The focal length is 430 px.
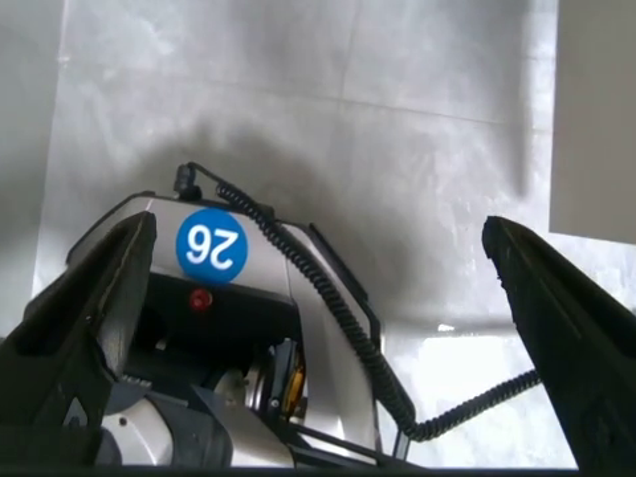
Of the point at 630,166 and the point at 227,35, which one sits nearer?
the point at 630,166

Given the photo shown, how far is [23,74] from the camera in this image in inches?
28.42

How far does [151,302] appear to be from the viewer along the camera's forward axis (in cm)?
54.6

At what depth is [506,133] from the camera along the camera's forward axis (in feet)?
2.296

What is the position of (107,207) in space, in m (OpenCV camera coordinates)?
(-0.404, -0.060, 0.800)

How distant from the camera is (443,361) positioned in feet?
2.450

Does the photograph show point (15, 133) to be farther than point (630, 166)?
Yes

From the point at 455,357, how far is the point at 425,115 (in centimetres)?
40.7

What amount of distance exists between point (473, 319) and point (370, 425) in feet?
0.983

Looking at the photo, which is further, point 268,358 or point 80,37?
point 80,37

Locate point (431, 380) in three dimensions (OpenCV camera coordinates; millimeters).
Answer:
(193, 245, 753)

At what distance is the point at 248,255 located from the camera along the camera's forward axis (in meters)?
0.525

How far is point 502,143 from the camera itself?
703 mm

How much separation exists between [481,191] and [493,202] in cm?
2.5

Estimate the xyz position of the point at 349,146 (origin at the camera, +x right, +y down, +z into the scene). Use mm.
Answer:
(51, -157, 737)

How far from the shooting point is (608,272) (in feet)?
2.275

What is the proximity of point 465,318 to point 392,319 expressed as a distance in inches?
4.70

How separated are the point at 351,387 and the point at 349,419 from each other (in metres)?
0.037

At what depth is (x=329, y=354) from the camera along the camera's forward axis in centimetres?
51.5

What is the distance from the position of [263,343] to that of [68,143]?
0.588 meters

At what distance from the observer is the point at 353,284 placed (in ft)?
1.739
